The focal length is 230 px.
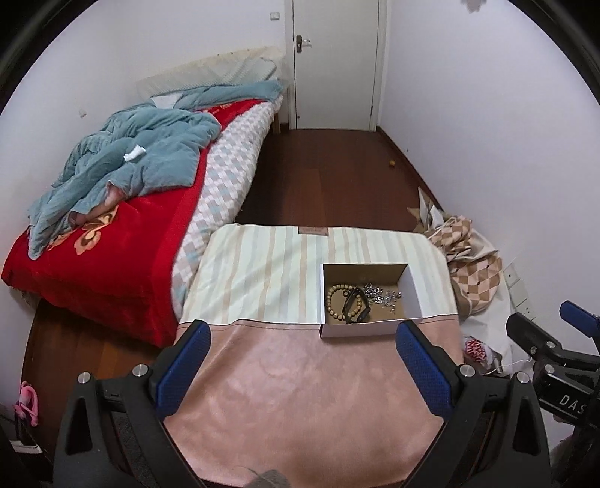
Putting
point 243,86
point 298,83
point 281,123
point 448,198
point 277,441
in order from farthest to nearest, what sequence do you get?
point 281,123
point 298,83
point 243,86
point 448,198
point 277,441

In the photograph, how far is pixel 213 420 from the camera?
29.8 centimetres

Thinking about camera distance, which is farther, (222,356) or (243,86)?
(243,86)

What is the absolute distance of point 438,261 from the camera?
0.50 m

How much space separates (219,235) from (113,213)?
44.9cm

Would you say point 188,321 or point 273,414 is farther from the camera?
point 188,321

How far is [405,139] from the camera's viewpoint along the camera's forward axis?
5.235ft

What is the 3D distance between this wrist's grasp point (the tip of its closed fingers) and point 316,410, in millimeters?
293

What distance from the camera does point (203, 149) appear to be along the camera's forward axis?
2.538ft

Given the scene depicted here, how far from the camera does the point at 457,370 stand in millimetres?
67

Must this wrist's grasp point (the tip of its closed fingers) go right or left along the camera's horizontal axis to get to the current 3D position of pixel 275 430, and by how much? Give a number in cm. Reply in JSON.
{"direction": "left", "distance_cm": 4.2}

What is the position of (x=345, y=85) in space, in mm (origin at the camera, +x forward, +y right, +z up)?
(1801, 434, 1677)

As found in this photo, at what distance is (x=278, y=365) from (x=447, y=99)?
5.008ft

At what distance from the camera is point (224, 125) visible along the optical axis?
1030 mm

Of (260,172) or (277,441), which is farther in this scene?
(260,172)

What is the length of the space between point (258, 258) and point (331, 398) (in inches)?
13.09

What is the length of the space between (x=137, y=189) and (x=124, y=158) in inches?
7.83

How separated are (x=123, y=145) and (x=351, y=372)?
1157 millimetres

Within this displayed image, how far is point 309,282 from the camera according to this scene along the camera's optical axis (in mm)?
480

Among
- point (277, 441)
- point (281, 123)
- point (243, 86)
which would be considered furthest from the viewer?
point (281, 123)

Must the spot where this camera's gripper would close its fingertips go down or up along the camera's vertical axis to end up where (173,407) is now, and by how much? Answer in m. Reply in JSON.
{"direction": "down", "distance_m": 0.026}

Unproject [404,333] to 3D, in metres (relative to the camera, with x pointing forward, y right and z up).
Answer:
(0.103, 0.052, -0.040)

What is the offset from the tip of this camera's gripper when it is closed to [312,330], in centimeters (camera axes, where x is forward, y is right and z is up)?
(28.4, 2.0, -10.8)

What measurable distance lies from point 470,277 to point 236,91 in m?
1.97

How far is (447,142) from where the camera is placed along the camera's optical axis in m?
1.04

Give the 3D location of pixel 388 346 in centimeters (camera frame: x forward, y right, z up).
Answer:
(38.8, 16.4, -17.2)

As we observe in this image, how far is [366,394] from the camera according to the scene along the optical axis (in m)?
0.33
